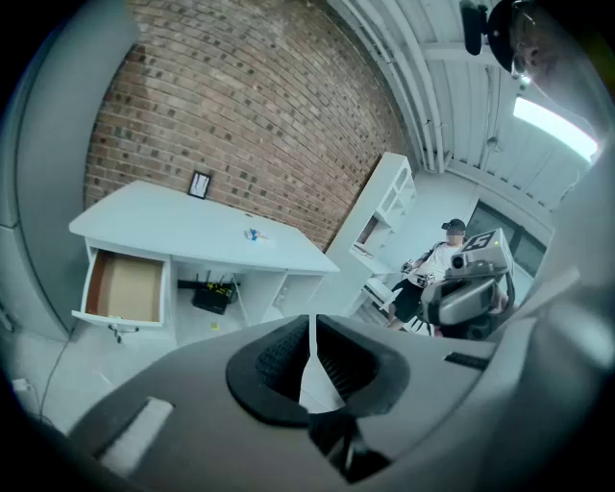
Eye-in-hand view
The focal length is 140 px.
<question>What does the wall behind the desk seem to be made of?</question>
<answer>The wall seems to be made of brick.</answer>
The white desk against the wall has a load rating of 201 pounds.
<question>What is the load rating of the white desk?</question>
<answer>201 pounds</answer>
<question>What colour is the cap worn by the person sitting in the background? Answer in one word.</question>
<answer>Black</answer>
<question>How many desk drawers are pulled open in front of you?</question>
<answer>One drawer.</answer>
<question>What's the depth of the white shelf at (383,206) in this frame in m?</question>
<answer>1.45</answer>
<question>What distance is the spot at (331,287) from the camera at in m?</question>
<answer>1.57</answer>
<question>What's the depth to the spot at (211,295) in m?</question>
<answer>1.01</answer>
